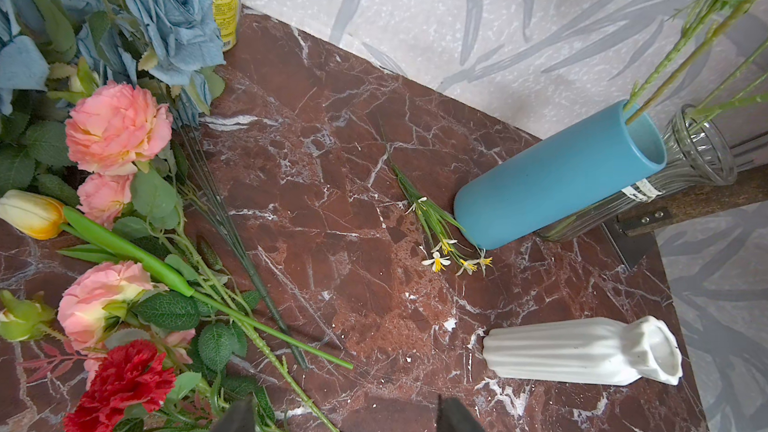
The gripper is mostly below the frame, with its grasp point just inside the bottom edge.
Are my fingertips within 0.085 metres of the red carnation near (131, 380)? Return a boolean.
False
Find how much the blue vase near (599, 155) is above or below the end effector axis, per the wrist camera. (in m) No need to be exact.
Up: 0.02 metres.
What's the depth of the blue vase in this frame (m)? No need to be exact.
About 0.30 metres.
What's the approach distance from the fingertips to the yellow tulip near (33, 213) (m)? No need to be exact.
About 0.17 metres.
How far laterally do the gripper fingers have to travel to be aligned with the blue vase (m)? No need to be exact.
Right: 0.24 metres.
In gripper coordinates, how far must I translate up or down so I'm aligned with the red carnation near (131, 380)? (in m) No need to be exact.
Down: 0.08 metres.
